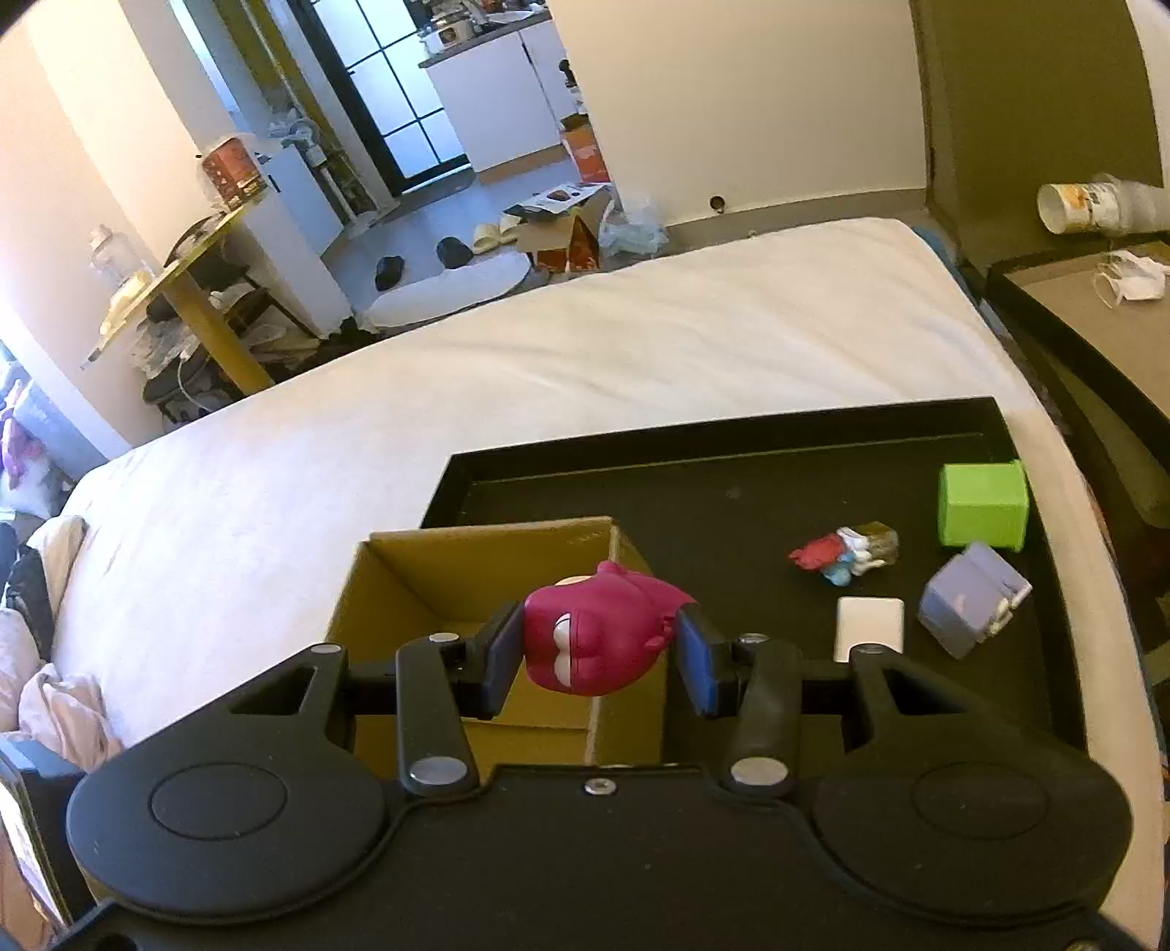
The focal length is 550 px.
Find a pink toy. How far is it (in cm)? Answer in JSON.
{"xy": [594, 632], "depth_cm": 11.8}
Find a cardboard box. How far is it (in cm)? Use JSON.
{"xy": [412, 586], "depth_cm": 30.6}
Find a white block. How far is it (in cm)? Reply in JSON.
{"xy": [863, 619], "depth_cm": 24.5}
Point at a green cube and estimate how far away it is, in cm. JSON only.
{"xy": [980, 500], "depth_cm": 23.3}
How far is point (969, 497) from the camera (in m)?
0.237
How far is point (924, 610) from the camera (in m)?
0.237
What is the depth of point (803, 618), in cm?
27.6
